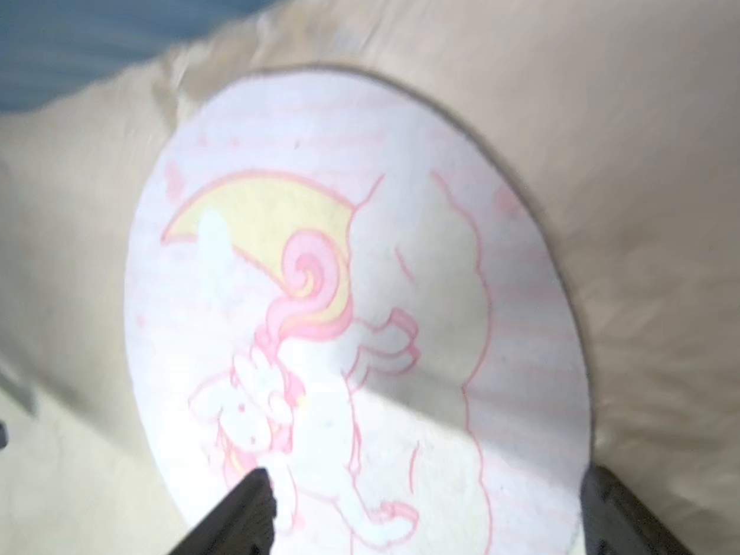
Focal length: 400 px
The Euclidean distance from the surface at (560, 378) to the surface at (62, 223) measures 0.214 m.
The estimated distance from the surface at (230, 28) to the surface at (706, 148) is 0.132 m.
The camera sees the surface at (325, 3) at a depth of 0.109 m.
